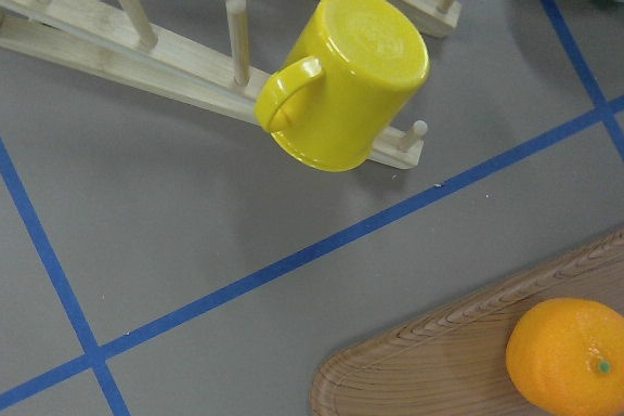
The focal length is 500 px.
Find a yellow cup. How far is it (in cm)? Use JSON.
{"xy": [356, 64], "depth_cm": 23.9}
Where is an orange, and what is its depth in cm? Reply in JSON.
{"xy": [566, 347], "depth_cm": 28.7}
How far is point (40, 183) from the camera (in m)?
0.345
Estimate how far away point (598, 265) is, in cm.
34.3
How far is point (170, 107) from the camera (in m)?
0.351
